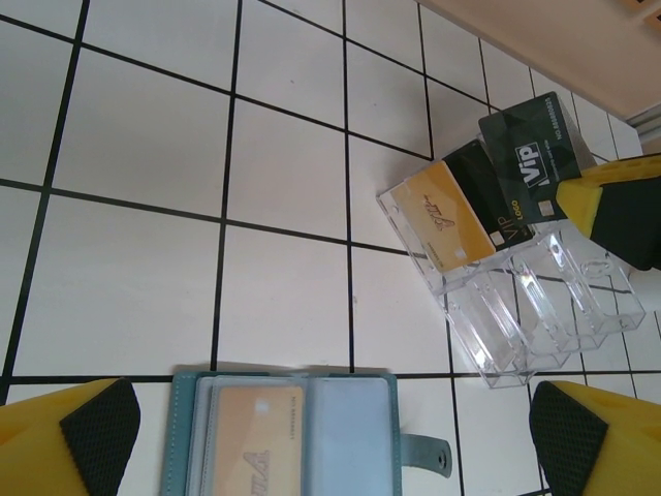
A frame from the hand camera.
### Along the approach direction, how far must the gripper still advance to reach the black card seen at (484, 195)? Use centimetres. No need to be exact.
approximately 24cm

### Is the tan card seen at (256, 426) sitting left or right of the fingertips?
left

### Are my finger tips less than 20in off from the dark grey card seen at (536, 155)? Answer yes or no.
yes

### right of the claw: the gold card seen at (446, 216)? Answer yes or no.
yes

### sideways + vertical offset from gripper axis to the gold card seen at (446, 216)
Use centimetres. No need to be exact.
right 9cm and down 5cm

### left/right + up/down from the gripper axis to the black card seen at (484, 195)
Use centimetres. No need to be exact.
right 12cm and down 3cm

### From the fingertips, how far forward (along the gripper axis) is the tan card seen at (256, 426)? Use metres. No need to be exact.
approximately 0.10m

